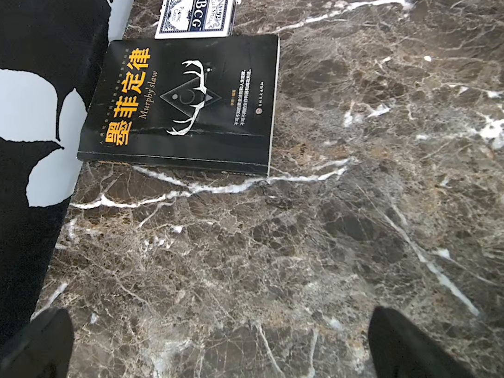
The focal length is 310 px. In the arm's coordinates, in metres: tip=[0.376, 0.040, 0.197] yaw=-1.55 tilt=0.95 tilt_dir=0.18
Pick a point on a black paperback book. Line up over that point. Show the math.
Black paperback book: at (184, 97)
Where the gripper would land: (265, 314)
Gap right in the image: about -0.071 m
Gap up in the image: about 0.195 m
Image right, in the arm's axes = (cos(yaw), sin(yaw)) = (cos(-1.55), sin(-1.55)) = (0.021, -1.000)
Image up, in the arm's axes = (-sin(yaw), cos(yaw)) = (1.000, 0.021)
Move = gap right * image right + gap up * image up = -0.071 * (0.021, -1.000) + 0.195 * (1.000, 0.021) = (0.194, 0.075) m
Target = tip + move = (0.376, 0.040) + (0.194, 0.075) = (0.570, 0.115) m
Length of the move = sqrt(0.194^2 + 0.075^2) = 0.208 m
Lined up before the move (within 0.02 m)? 0.208 >= 0.02, so no
